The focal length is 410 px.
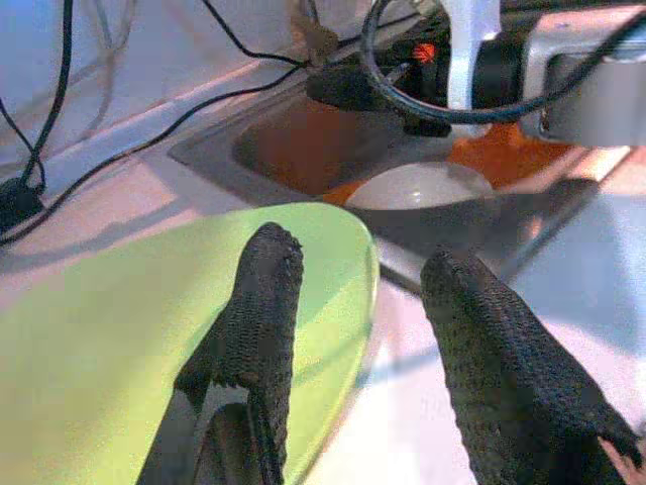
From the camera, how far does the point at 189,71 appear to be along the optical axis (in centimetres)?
52.0

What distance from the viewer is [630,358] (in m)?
0.154

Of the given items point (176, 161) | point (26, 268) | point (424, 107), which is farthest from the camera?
point (176, 161)

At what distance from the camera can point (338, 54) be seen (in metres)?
0.604

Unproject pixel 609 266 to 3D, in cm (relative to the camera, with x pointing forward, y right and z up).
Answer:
(18.7, 13.1, -0.8)

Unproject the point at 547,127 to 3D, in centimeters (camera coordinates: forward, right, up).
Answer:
(20.3, 11.1, 6.1)

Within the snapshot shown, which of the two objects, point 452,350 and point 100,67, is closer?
point 452,350

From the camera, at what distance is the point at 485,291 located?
0.076 metres

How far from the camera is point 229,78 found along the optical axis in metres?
0.545

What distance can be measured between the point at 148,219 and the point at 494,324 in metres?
0.327

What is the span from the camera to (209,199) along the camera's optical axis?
1.123 ft

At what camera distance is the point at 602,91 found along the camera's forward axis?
17.5 centimetres

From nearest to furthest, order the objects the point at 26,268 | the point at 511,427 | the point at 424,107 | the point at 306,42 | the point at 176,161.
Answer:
the point at 511,427 → the point at 424,107 → the point at 26,268 → the point at 176,161 → the point at 306,42

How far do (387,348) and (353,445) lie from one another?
43 millimetres

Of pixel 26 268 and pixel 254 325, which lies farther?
pixel 26 268

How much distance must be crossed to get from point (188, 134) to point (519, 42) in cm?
37.9

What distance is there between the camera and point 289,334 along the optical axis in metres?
0.076

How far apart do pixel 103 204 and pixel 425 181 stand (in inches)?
11.81

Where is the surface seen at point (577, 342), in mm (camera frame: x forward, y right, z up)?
(163, 101, -37)

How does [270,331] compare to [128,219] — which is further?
[128,219]

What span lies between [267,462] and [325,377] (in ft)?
0.356

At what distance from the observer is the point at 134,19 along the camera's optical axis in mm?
457
